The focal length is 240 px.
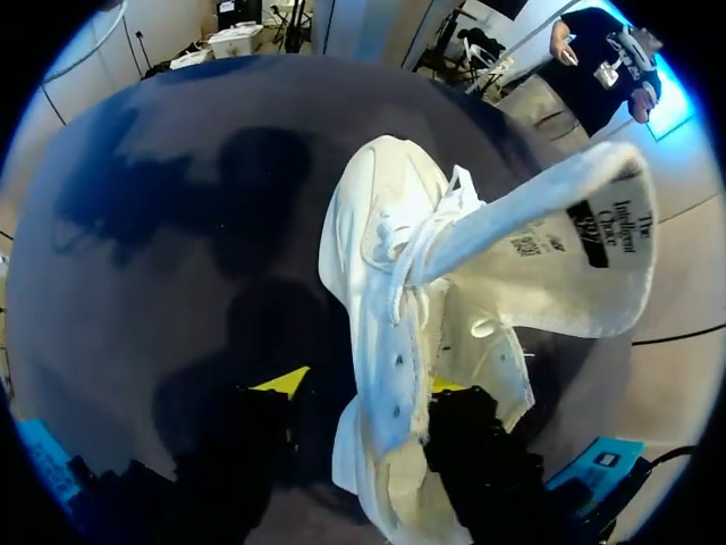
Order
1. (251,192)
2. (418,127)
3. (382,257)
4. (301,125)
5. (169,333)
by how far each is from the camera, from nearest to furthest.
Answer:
1. (382,257)
2. (169,333)
3. (251,192)
4. (301,125)
5. (418,127)

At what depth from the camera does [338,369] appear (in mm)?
168

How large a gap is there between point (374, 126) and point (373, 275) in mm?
203

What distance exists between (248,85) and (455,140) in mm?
270

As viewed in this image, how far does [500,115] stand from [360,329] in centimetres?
44.5

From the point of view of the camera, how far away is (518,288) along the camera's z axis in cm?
7.9

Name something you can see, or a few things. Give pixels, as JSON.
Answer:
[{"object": "tongue", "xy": [555, 251]}]

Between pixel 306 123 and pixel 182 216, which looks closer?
pixel 182 216

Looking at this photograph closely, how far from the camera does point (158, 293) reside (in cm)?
14.7

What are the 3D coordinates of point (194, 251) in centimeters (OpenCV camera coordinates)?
(-13.5, -2.2, 16.1)

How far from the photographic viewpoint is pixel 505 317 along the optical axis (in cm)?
8.7

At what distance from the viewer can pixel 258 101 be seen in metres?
0.200

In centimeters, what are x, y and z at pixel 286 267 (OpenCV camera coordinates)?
(-5.6, -0.8, 17.5)

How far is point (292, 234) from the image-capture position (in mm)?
181

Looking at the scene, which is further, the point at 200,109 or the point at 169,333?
the point at 200,109

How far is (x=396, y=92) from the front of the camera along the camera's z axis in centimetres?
24.5

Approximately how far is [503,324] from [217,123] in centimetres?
30.3

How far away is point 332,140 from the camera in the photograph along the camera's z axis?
20.7cm
